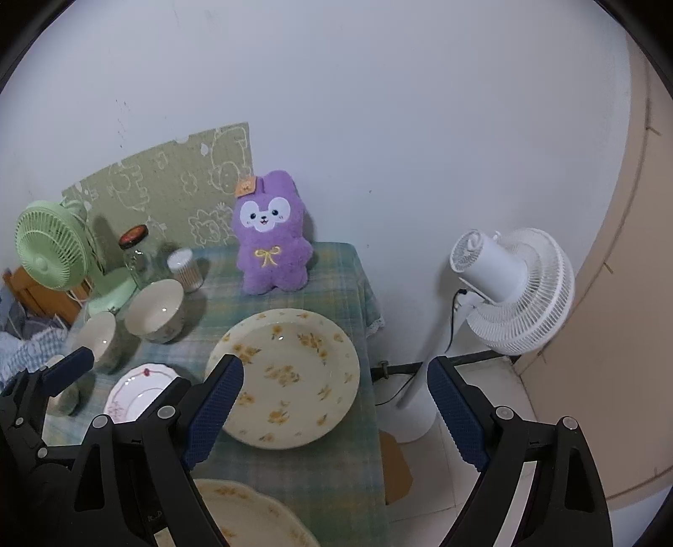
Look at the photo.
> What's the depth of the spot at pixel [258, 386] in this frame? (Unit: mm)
328 mm.
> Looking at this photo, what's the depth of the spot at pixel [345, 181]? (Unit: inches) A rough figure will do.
19 in.
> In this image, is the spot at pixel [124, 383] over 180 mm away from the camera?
Yes.
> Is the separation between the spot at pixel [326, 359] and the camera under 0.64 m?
Yes.
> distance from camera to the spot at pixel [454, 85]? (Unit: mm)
326 mm.
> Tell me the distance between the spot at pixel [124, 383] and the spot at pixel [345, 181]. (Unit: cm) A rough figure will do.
53 cm.
